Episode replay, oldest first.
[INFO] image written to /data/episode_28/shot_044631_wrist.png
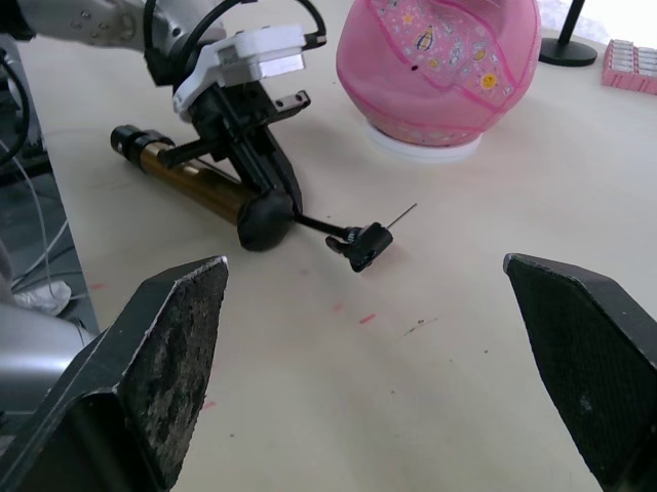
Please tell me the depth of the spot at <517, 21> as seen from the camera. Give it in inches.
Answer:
11.5 inches
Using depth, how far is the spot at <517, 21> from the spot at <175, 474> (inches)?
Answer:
13.5 inches
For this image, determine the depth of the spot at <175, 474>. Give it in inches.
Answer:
2.7 inches
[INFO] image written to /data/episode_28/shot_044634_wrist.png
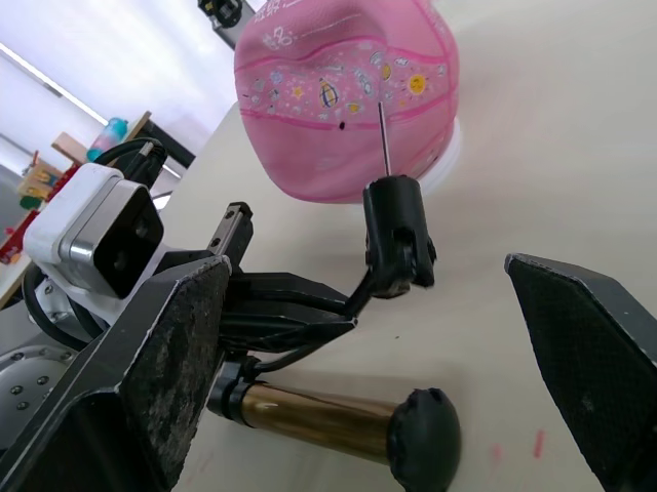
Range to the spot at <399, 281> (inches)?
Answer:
5.6 inches
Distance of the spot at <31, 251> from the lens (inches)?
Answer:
5.8 inches
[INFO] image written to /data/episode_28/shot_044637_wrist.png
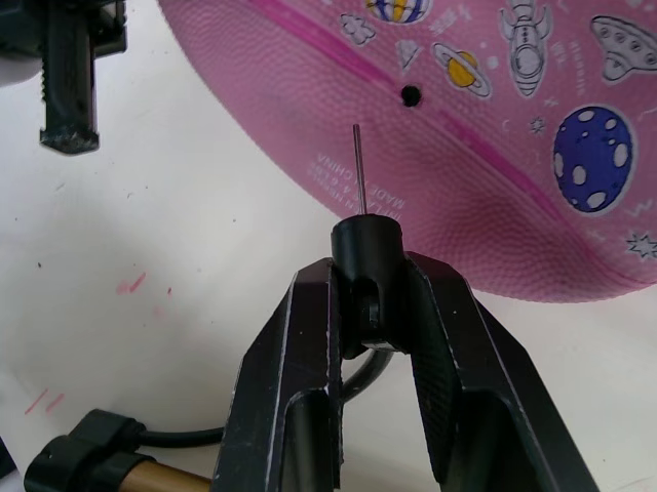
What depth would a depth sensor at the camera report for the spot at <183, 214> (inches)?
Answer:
8.9 inches
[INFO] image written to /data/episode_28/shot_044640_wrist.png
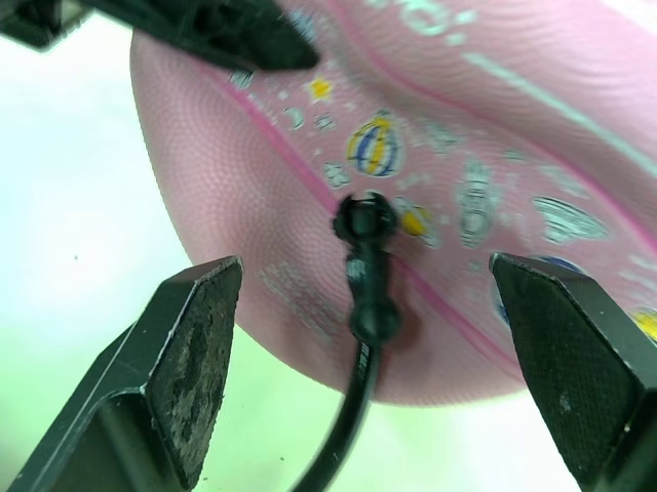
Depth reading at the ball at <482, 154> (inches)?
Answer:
4.1 inches
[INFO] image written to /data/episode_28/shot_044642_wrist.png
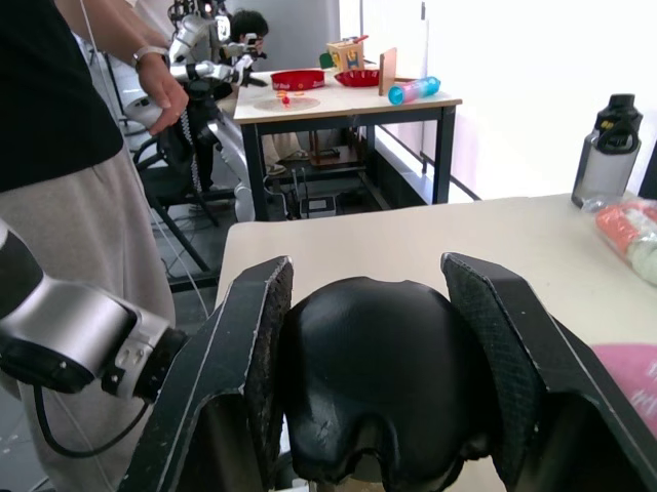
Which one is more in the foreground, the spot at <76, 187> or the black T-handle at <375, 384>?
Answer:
the black T-handle at <375, 384>
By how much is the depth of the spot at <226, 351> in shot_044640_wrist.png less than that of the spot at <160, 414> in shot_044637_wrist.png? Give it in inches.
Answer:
4.6 inches
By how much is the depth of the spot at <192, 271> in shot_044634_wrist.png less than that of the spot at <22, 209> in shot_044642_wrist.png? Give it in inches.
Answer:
17.7 inches
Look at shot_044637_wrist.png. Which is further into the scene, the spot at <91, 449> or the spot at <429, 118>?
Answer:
the spot at <91, 449>
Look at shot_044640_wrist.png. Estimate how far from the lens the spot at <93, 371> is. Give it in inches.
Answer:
2.3 inches
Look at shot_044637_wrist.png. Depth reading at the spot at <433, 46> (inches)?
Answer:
4.1 inches
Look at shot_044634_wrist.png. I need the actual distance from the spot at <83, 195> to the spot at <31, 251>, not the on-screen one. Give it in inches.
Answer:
1.1 inches
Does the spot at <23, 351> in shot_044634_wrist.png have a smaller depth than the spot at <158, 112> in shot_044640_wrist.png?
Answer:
no
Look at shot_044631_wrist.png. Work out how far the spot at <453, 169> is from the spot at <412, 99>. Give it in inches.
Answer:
2.9 inches
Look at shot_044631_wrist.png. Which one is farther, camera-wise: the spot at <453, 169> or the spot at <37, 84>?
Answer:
the spot at <37, 84>
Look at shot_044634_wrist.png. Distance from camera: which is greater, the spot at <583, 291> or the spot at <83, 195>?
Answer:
the spot at <83, 195>
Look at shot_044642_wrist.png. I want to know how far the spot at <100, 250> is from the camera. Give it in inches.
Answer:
25.4 inches
